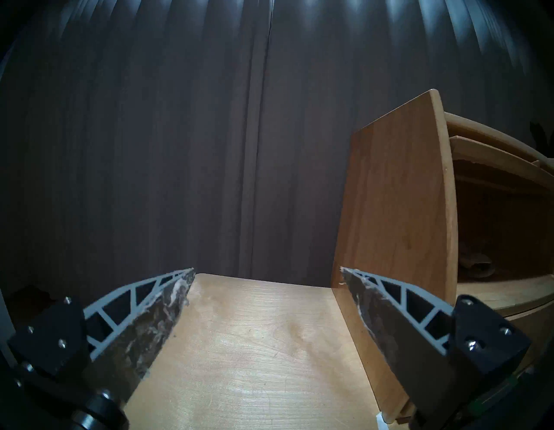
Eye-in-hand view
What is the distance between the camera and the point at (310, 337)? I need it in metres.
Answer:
0.355 m or so.
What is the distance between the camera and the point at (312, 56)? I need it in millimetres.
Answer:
Estimated at 950 mm.
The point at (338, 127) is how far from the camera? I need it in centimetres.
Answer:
Its depth is about 99.6 cm.
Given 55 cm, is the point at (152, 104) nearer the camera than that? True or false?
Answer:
false
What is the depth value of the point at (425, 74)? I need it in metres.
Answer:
About 0.942 m.
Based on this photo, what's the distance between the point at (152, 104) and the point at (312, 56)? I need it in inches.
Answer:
Looks like 32.7 in.
